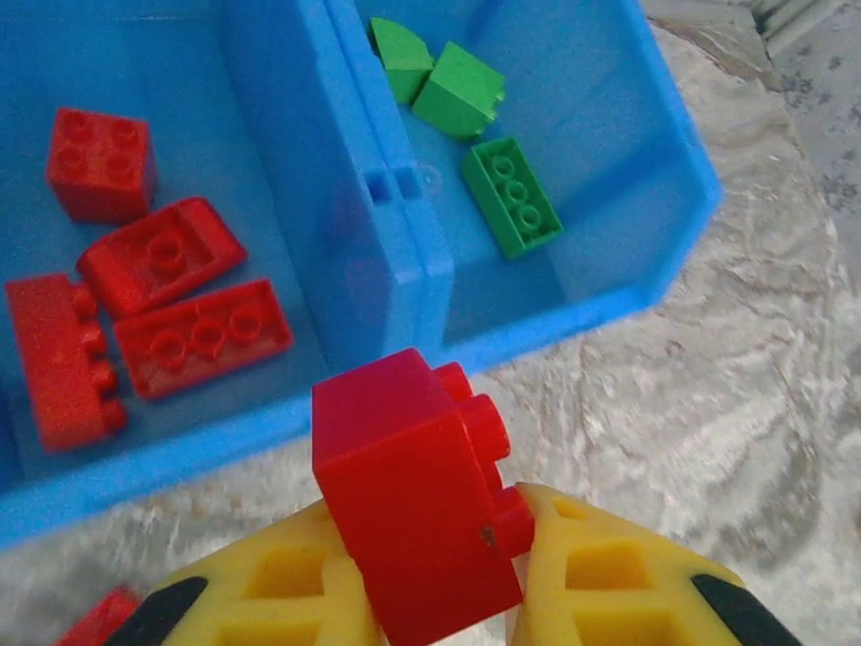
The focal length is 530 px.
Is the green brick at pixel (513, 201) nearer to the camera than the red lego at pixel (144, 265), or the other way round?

Pretty sure it's the red lego.

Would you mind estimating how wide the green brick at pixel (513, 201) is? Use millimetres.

36 millimetres wide.

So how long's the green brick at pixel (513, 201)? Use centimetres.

6.7 centimetres.

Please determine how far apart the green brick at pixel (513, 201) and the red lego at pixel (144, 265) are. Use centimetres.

Roughly 18.8 centimetres in a straight line.

